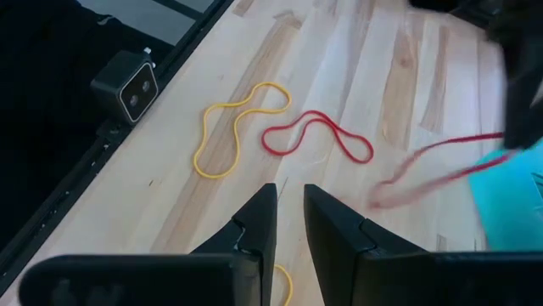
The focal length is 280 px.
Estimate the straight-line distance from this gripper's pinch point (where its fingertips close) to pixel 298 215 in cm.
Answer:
15.4

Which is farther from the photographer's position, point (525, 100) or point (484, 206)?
point (484, 206)

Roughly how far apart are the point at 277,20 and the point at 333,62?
9.5 cm

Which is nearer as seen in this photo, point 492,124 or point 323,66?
point 323,66

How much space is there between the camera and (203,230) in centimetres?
23.3

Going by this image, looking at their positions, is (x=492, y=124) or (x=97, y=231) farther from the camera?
(x=492, y=124)

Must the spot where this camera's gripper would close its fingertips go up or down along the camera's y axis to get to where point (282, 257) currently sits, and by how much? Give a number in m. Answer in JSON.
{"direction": "down", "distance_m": 0.072}

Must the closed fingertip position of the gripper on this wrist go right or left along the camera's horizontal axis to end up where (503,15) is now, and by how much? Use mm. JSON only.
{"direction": "right", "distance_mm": 111}

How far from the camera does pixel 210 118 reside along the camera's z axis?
0.924 feet

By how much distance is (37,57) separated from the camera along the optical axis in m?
0.270

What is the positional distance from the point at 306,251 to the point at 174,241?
0.371 feet

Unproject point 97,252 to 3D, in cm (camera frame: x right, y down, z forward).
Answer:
(-13.1, 7.7, 20.8)

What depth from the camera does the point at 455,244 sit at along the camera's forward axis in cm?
28.1

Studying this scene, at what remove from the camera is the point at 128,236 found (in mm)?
218

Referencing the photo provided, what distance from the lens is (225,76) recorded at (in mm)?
309

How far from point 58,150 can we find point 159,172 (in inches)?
3.37

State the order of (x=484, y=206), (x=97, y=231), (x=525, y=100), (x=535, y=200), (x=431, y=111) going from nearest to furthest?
(x=525, y=100)
(x=97, y=231)
(x=535, y=200)
(x=484, y=206)
(x=431, y=111)

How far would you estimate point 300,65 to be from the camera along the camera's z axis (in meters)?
0.343

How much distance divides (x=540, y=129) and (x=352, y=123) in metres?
0.190

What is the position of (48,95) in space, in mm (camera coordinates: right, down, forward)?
(-205, -52, 254)

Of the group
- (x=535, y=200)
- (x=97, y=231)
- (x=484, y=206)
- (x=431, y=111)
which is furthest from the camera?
(x=431, y=111)

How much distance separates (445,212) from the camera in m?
0.295

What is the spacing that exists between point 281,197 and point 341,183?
6.7 centimetres

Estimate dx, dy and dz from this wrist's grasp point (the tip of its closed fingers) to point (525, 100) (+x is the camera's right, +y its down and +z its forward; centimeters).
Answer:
(11.8, -4.4, 2.8)

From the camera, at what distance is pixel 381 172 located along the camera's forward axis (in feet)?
0.981

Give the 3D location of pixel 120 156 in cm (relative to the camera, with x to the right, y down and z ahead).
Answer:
(-13.3, 0.4, 24.4)

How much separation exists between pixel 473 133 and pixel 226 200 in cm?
33.4
